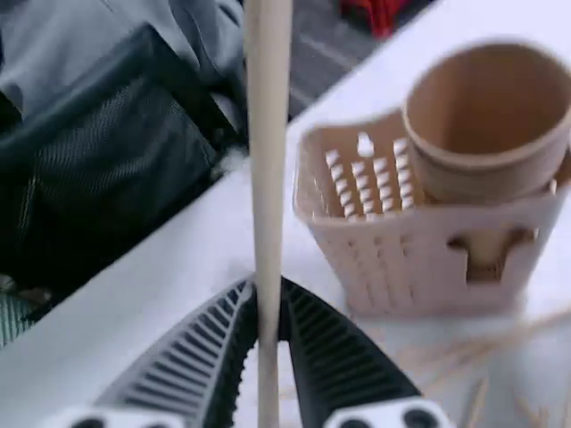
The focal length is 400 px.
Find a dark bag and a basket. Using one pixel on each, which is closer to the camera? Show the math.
Dark bag: at (100, 167), depth ≈ 63.8 cm
Basket: at (393, 244), depth ≈ 24.7 cm
Depths: 24.7 < 63.8
Answer: basket
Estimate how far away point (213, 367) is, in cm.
9.1
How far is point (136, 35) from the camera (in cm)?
35.1
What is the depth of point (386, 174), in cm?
30.0
